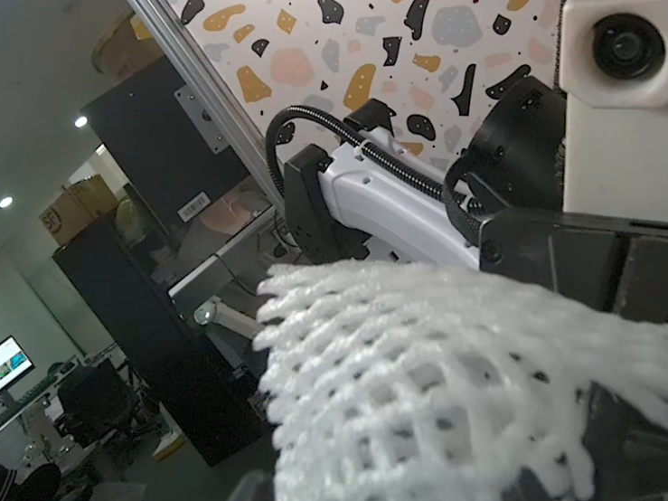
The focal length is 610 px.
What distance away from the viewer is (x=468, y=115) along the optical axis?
74.9 cm

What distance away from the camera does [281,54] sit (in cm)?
80.2

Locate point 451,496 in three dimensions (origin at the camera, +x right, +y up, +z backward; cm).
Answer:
(1.7, -3.1, -8.9)

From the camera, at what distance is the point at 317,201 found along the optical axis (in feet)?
1.54

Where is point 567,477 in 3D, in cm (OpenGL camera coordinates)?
(4.0, -3.5, -10.6)

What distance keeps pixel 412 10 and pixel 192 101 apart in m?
0.41

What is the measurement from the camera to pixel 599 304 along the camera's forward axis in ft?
0.53

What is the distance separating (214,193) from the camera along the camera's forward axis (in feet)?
3.33

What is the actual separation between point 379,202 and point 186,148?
0.64 m

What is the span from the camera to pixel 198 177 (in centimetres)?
100.4

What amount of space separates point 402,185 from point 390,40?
40.2 centimetres

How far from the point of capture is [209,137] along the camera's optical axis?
0.99m

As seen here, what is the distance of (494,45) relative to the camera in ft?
2.32

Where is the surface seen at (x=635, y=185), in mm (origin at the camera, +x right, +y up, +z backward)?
(96, 20, -185)

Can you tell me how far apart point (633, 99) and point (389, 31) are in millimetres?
627

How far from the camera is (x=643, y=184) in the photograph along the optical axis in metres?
0.18
